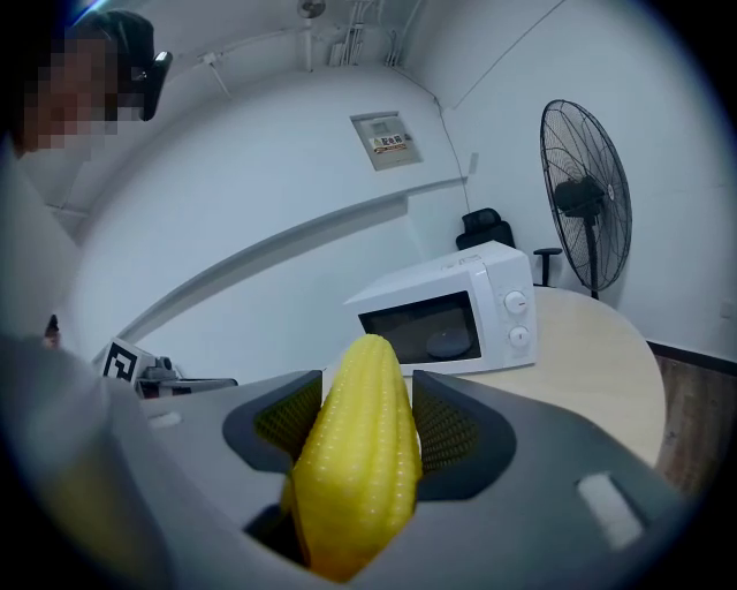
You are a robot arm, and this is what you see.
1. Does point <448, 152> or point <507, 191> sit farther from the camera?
Point <448, 152>.
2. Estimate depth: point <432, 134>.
Approximately 1.190m.
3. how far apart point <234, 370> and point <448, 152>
Approximately 2.674m.
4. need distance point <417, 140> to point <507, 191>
Approximately 0.848m.
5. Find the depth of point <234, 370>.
Approximately 1.198m.
